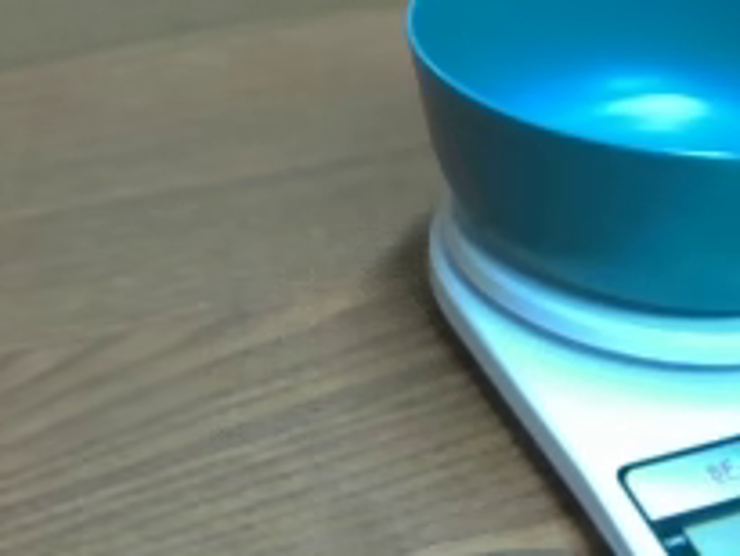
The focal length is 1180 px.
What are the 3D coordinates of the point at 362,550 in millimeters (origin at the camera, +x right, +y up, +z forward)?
(-3, -72, 322)

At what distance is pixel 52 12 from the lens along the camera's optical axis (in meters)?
0.582

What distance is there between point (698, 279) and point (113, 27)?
37.6cm

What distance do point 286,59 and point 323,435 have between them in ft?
0.880

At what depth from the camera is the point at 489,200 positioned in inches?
13.35

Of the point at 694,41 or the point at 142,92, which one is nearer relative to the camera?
the point at 694,41

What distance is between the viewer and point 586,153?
0.299 m

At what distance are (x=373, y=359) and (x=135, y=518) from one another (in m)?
0.097

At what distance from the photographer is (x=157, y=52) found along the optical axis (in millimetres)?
585

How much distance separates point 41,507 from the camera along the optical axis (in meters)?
0.333

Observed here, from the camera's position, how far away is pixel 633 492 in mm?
312

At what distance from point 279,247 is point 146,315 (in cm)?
6.1

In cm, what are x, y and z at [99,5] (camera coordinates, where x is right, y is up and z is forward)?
(-14.1, 14.2, 58.9)

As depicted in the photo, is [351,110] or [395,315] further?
[351,110]

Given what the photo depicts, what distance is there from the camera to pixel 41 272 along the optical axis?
1.404ft

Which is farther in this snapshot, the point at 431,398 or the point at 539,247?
the point at 431,398

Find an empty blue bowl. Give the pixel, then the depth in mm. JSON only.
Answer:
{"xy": [712, 106], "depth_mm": 427}

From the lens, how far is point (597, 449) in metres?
0.322
